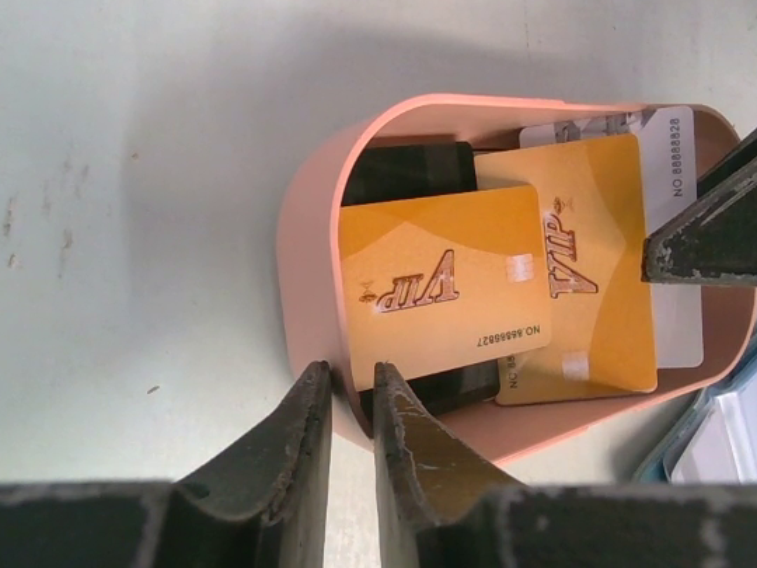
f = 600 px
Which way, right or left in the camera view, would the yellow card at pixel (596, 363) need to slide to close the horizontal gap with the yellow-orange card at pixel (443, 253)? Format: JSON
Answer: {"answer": "left"}
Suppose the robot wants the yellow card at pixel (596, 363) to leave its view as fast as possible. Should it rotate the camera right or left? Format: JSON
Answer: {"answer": "left"}
